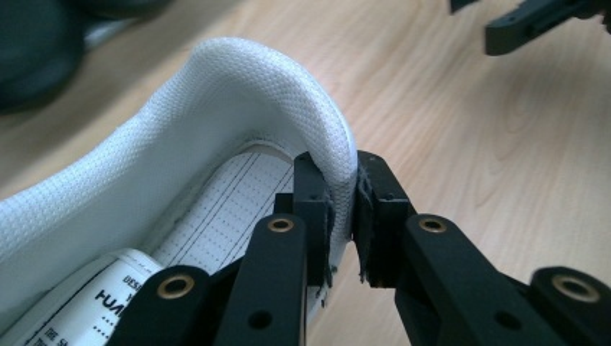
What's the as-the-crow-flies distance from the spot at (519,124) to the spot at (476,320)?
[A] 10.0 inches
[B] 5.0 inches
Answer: [A] 10.0 inches
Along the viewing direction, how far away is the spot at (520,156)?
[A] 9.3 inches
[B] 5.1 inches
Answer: [A] 9.3 inches
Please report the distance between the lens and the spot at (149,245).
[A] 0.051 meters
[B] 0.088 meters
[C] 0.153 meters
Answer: [C] 0.153 meters
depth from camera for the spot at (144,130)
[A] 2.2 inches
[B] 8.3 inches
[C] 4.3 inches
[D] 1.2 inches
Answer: [C] 4.3 inches
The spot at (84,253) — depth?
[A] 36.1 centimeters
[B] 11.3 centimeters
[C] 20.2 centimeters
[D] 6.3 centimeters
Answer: [B] 11.3 centimeters
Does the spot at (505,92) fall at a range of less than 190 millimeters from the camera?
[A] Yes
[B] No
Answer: [B] No
